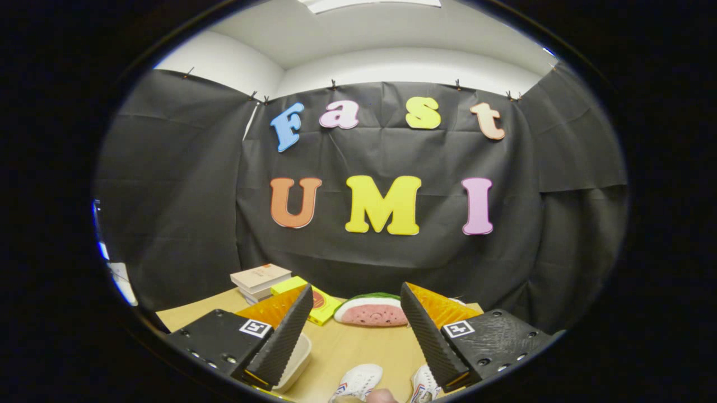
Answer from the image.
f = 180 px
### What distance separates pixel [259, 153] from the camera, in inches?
Roughly 39.9 in

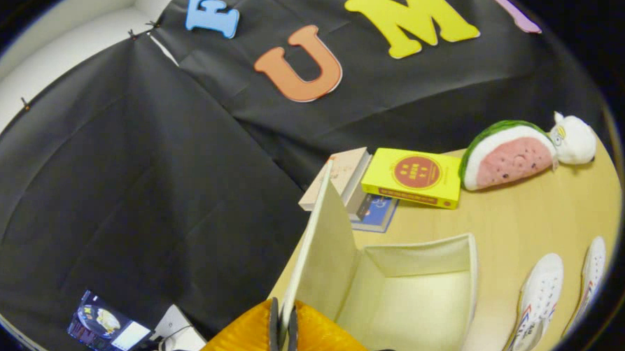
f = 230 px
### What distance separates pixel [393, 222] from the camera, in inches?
Roughly 23.2 in

